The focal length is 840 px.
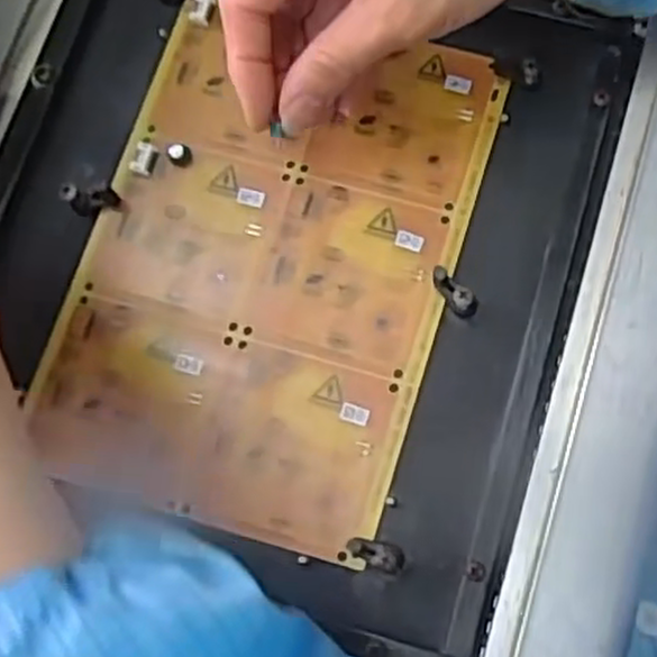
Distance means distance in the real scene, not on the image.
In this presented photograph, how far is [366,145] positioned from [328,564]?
166mm

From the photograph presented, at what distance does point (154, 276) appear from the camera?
0.34m

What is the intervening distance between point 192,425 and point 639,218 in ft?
0.62

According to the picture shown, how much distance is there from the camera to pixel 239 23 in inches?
11.61

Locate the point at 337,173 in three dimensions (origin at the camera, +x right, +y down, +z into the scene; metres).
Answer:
(0.004, -0.062, 0.343)

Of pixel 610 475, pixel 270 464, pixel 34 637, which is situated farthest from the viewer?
pixel 270 464

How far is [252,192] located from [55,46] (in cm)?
10.8

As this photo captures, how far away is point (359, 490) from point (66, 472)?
11.1cm

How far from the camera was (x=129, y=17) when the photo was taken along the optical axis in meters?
0.38

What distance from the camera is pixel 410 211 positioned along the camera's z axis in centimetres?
33.6

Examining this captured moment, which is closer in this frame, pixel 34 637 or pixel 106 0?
pixel 34 637

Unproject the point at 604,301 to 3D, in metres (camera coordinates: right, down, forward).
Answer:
(0.105, -0.010, 0.308)

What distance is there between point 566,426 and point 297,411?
0.332ft

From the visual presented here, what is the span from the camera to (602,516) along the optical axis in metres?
0.28

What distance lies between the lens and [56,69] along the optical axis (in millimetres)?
366

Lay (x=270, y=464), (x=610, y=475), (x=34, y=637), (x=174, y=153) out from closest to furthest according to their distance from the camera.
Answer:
1. (x=34, y=637)
2. (x=610, y=475)
3. (x=270, y=464)
4. (x=174, y=153)

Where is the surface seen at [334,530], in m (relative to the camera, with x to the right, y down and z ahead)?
(0.002, 0.075, 0.307)

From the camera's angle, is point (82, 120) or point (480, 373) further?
point (82, 120)

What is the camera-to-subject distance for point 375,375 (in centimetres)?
32.0

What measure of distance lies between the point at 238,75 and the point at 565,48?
0.14 m

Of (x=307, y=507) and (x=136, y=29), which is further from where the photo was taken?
(x=136, y=29)

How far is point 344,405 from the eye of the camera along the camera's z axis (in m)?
0.32

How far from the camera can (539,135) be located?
33.6 centimetres
